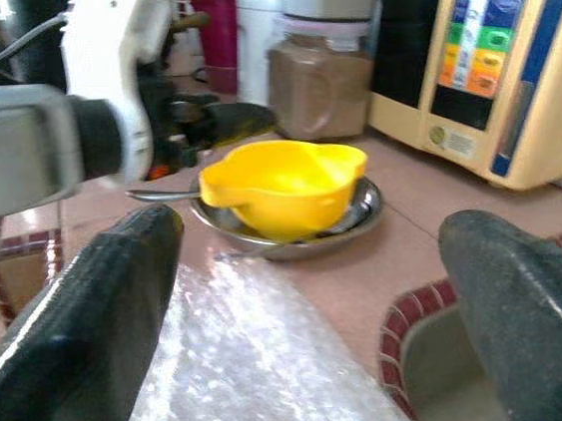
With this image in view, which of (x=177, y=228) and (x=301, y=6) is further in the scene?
(x=301, y=6)

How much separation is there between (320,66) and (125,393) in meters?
0.444

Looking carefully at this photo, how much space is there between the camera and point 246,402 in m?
0.171

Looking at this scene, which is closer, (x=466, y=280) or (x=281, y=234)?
(x=466, y=280)

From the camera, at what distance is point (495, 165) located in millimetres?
385

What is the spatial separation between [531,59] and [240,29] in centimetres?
40.5

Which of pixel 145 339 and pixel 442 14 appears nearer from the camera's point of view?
pixel 145 339

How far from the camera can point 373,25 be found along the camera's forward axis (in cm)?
49.2

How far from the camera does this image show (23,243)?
0.321 metres

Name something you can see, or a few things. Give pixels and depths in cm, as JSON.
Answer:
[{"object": "steel dish", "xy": [355, 215], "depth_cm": 33.1}]

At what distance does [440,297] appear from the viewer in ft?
0.922

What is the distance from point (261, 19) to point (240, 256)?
389 millimetres

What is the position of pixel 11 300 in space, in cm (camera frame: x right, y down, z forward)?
(-22.4, 7.5, 32.9)

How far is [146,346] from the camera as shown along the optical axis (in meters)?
0.076

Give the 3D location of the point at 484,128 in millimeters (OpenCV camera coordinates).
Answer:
(200, -81, 385)

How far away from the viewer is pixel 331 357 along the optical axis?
18.3 centimetres

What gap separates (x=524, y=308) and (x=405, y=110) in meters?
0.434

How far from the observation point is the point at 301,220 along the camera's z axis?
289 mm
